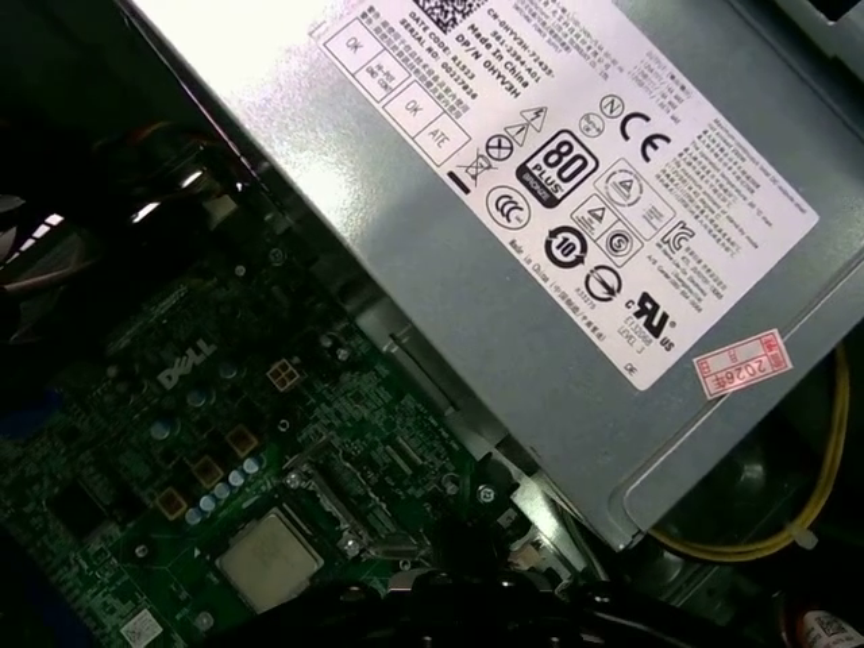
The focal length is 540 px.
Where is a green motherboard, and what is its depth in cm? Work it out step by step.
Position in the image: (240, 458)
Opposite edges: (81, 617), (393, 367)
Span in the image = √((393 − 81)² + (617 − 367)²) = 400 px
Actual span ≈ 15.9 cm
Distance = focal length × actual span / span in the image = 540 × 15.9 / 400 = 21.5 cm
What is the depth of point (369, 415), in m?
0.22
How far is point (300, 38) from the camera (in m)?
0.09
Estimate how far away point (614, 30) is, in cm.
8.8
